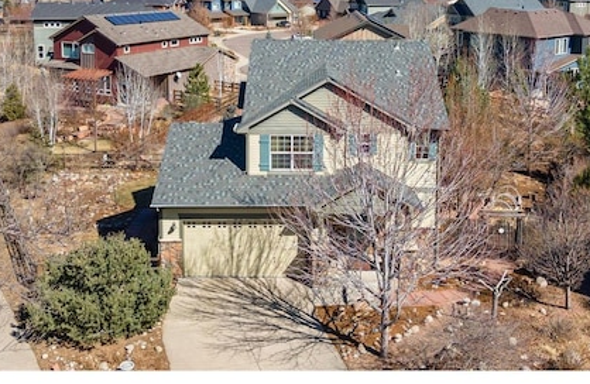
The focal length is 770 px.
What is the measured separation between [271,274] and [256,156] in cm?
313

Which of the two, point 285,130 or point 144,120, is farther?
point 144,120

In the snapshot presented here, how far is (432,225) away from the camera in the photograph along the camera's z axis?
65.1 ft

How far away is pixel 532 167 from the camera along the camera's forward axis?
2949 centimetres

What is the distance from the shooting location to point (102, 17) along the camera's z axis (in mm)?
47584

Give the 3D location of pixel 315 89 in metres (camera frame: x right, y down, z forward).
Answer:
(0.53, -2.67, 19.97)

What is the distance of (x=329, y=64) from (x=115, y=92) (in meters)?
24.8

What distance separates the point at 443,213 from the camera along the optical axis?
21873 mm

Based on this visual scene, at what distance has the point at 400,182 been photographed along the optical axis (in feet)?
52.1

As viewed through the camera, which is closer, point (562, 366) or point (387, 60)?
point (562, 366)

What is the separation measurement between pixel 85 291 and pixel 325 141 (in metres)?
7.26

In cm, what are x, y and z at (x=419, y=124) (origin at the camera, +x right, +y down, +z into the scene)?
(290, -156, 1772)

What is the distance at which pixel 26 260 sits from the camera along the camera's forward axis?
20715mm

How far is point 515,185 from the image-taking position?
89.7ft

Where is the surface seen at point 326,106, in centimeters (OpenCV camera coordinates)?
(83, -224, 2007)

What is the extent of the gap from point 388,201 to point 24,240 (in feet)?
22.8

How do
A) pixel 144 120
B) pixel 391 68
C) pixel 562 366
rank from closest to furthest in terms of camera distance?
1. pixel 562 366
2. pixel 391 68
3. pixel 144 120

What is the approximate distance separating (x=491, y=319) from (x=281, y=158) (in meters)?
7.02

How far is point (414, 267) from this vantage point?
1618cm

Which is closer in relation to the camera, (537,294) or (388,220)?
(388,220)

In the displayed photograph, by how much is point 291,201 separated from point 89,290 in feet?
17.4

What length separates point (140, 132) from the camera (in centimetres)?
3475

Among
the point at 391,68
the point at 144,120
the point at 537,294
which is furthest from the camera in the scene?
the point at 144,120
